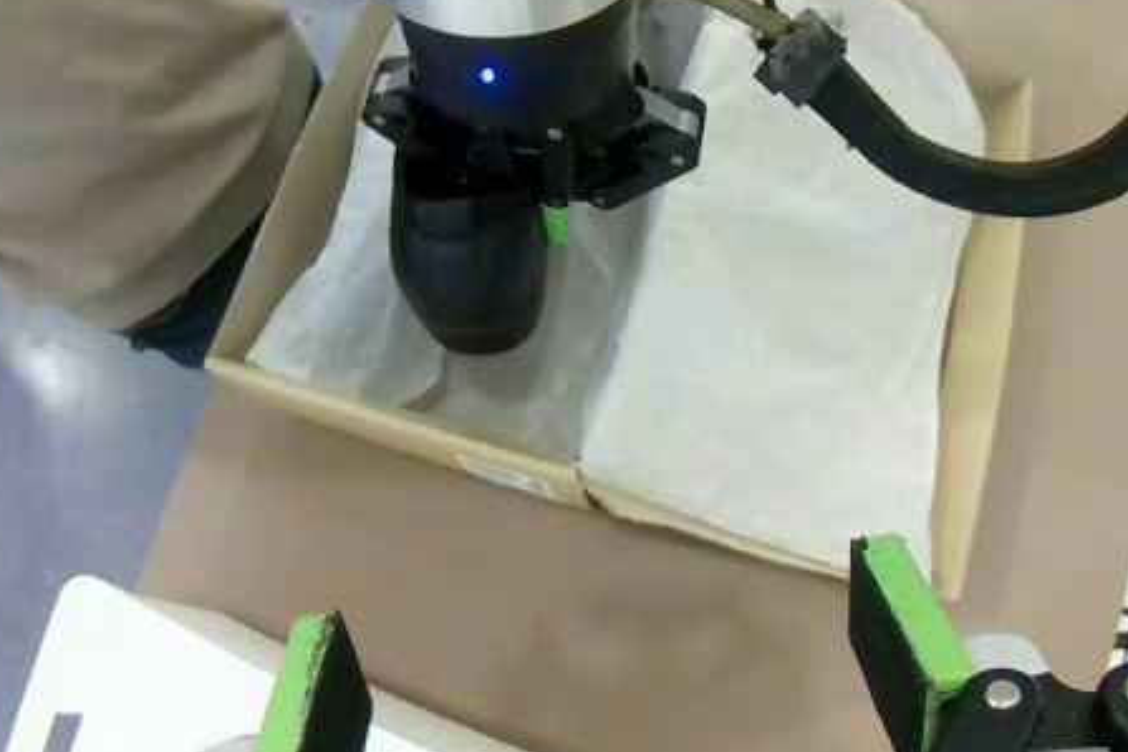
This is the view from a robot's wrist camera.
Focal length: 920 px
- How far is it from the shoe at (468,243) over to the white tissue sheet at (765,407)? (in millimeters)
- 187 millimeters
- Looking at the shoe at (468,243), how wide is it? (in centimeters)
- 6.6 centimeters
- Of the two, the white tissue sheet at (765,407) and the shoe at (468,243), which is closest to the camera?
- the shoe
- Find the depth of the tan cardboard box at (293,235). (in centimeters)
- 52.1 centimeters
